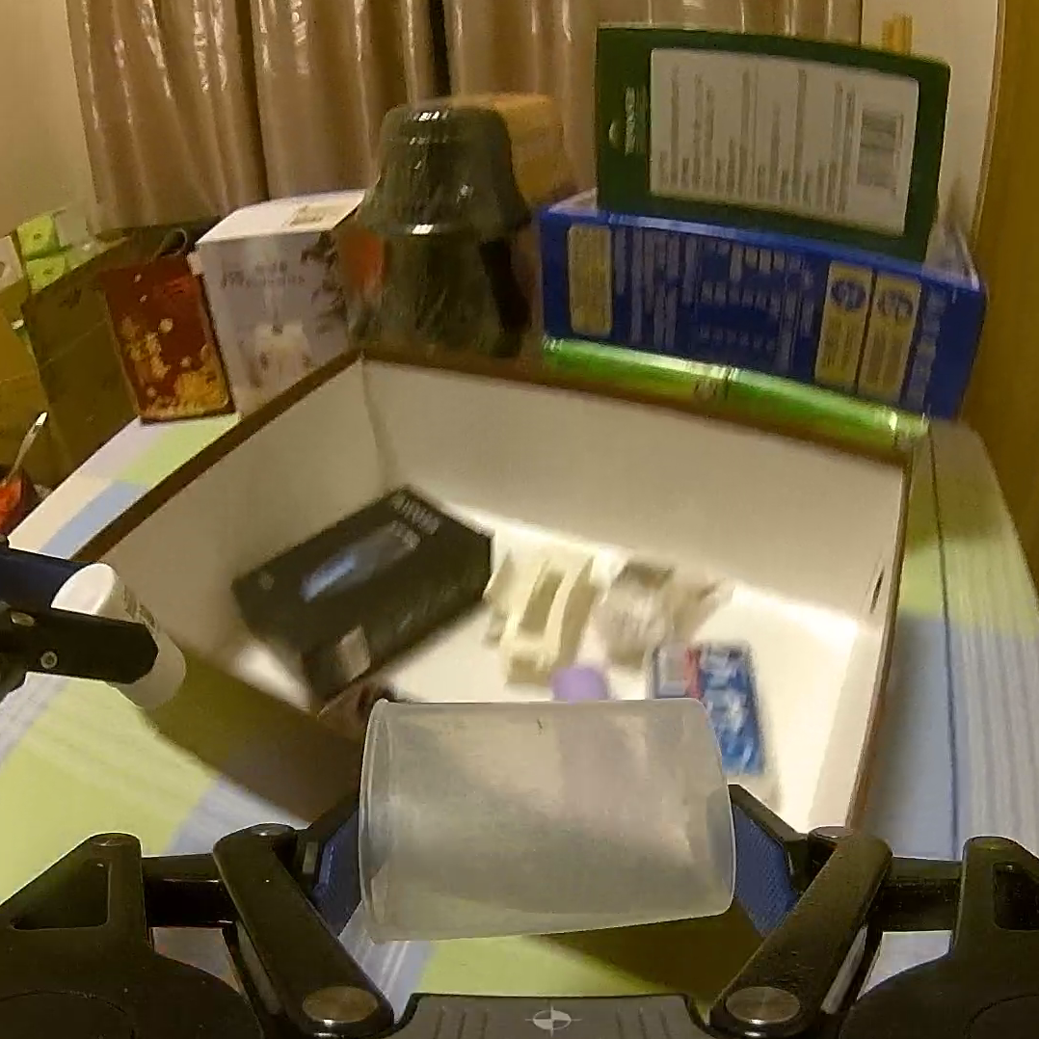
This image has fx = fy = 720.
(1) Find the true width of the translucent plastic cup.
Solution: 4.3 centimetres
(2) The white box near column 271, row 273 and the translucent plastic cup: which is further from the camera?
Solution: the white box
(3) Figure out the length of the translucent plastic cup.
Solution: 6.4 centimetres
